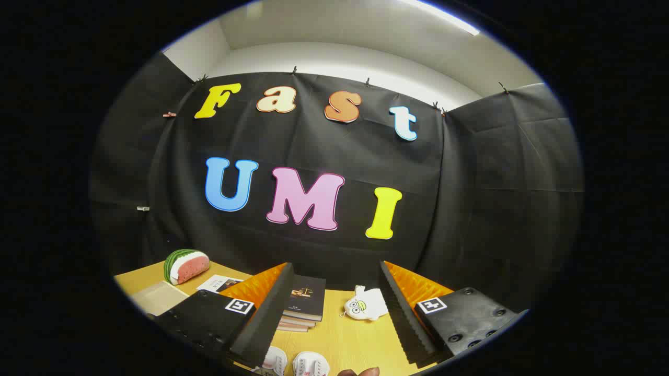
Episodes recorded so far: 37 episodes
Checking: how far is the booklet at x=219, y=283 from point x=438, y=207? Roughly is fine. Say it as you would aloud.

One hundred twenty-two centimetres.

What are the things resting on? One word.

Table

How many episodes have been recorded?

37 episodes have been recorded so far.

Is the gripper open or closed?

The gripper is open.

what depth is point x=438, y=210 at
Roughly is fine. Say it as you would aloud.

Ninety-three centimetres.

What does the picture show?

A fisheye view from a gripper shows a table with books, a watermelon-like plush and other items in front of a black curtain with colourful letters spelling "Fast UMI".

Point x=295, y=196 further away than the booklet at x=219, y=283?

Yes.

